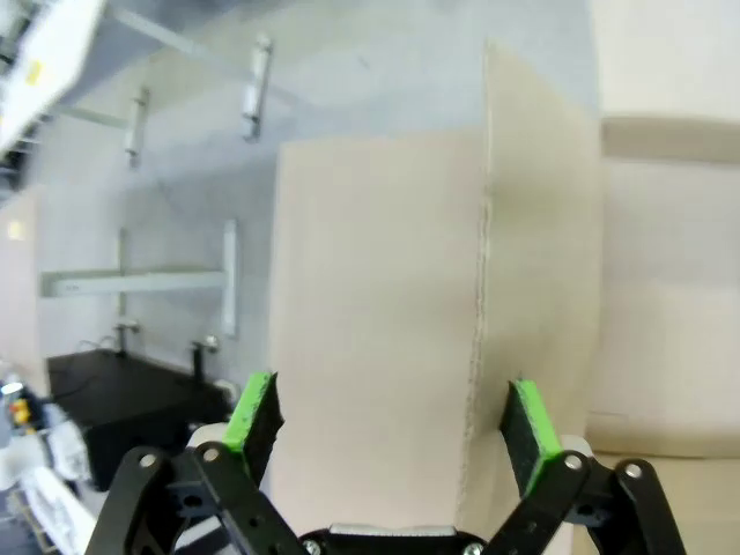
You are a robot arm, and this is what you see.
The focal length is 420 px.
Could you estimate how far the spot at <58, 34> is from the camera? approximately 89.8 centimetres
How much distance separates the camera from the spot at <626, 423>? approximately 28.7 centimetres
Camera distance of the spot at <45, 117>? approximately 279.7 centimetres
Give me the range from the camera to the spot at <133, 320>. approximately 200.8 centimetres
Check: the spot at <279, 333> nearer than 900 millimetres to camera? yes
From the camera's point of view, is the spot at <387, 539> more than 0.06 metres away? yes
